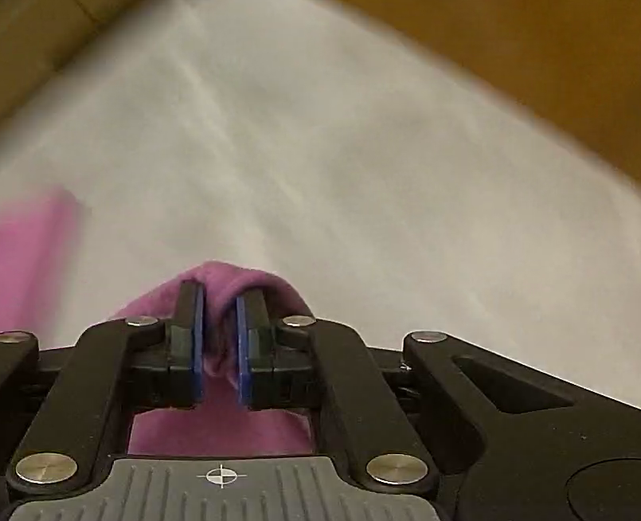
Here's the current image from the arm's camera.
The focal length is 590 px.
If I'm looking through this camera, how far away is the spot at (237, 235)?
Answer:
11.3 inches
How far away does the spot at (46, 184) sit from the point where this was shot?
Answer:
15.8 inches
Now determine: the spot at (90, 9) or the spot at (289, 176), which is farther from the camera?
Answer:
the spot at (90, 9)
Tell me how far it is between the spot at (53, 267) and the spot at (424, 205).
Answer:
9.0 inches
